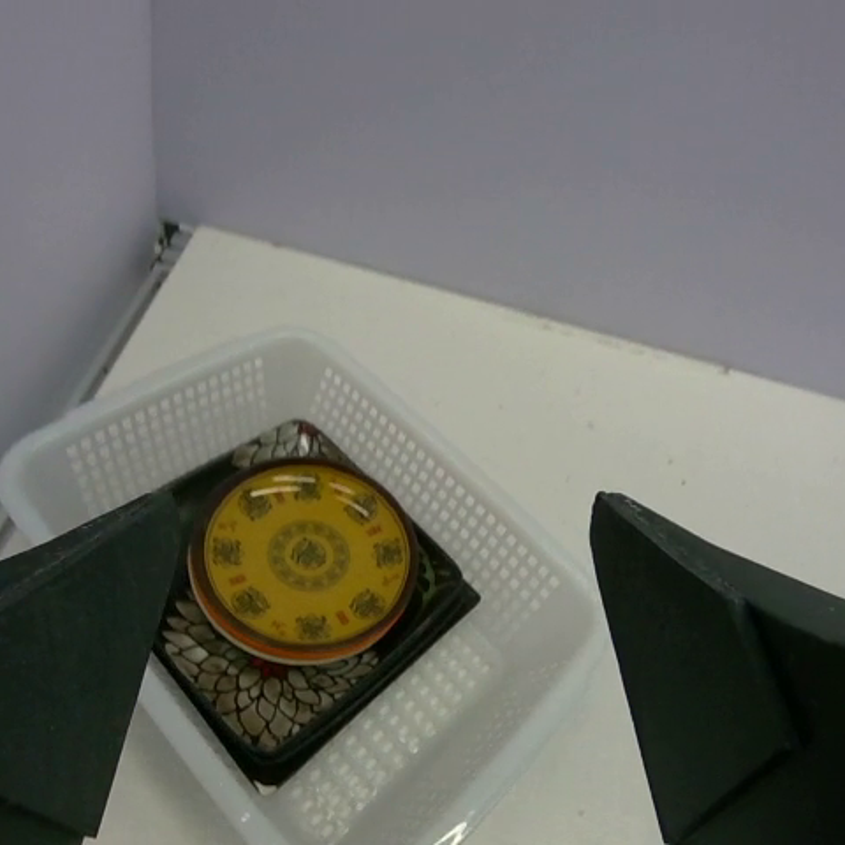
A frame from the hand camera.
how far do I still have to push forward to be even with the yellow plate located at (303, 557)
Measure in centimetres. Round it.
14 cm
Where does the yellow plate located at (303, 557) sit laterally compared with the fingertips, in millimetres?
Left by 64 mm
